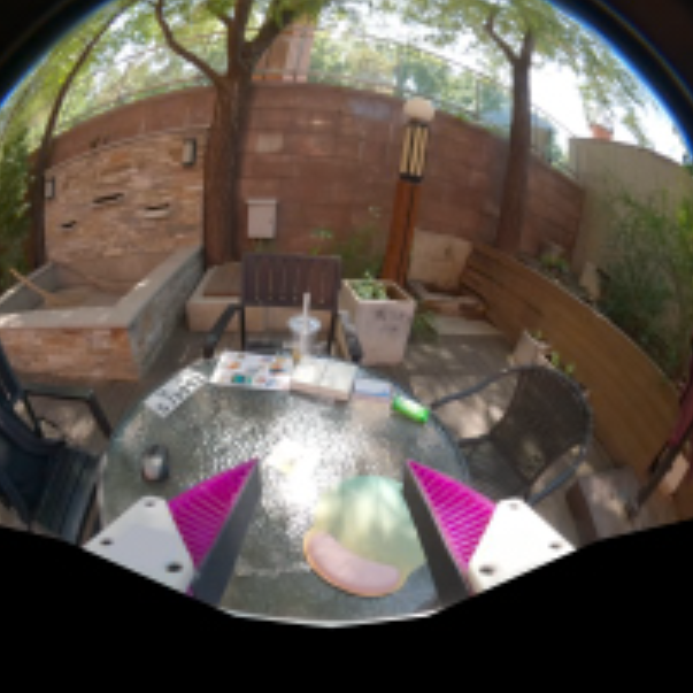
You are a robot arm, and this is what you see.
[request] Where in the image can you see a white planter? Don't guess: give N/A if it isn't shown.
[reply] (377, 318)
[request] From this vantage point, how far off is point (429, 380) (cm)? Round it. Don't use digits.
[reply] Two hundred sixteen centimetres
